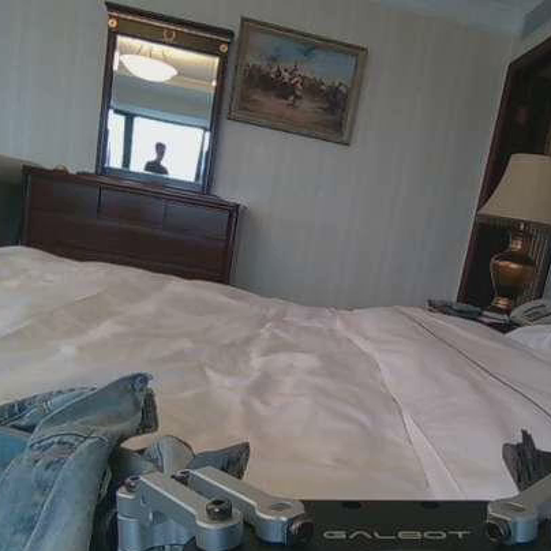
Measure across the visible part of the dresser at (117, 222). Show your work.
Actual size ≈ 114.1 cm
Endpoints: (25, 207), (234, 242)
Apparent size = sqrt((234 - 25)^2 + (242 - 207)^2) = 212 px
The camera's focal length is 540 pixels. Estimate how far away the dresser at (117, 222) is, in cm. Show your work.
Depth = focal length * actual size / apparent size = 540 * 114.1 / 212 = 290.6 cm
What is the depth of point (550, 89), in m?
3.418
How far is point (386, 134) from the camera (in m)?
3.548
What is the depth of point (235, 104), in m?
3.378
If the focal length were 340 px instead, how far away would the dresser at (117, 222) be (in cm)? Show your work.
Depth = focal length * actual size / apparent size = 340 * 114.1 / 212 = 183.0 cm
